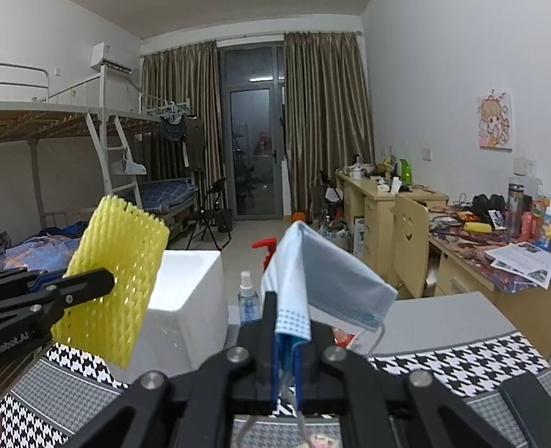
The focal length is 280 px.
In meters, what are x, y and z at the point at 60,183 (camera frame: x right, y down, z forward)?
(-2.238, -0.432, 2.237)

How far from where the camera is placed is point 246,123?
153.08 inches

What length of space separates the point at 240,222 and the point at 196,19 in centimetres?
320.7

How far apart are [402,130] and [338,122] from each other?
4.070 ft

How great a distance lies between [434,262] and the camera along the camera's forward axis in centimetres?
102.9

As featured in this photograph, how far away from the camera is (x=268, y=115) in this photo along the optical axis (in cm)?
383.5

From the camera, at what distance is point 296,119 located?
362.6 centimetres

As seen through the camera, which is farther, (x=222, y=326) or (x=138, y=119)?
(x=138, y=119)

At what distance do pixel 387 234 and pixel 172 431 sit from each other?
6.234ft

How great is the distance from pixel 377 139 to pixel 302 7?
2.200 metres

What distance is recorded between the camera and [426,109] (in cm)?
189.2

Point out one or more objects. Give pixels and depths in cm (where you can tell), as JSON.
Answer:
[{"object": "light blue face mask", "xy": [329, 278], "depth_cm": 16.4}, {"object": "black-and-white houndstooth cloth", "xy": [456, 364], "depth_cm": 33.5}, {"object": "red pump bottle", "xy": [270, 243]}, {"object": "spray bottle", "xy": [249, 298], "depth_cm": 45.0}, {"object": "black phone", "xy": [533, 414]}]

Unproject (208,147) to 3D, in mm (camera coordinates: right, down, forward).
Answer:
(-961, -1086, 3793)

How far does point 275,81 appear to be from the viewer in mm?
3682

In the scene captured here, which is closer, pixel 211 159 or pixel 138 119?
pixel 138 119

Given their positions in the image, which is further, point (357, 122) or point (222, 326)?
point (357, 122)

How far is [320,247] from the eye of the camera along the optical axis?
0.157m

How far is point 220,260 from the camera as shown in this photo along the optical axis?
44.2 cm
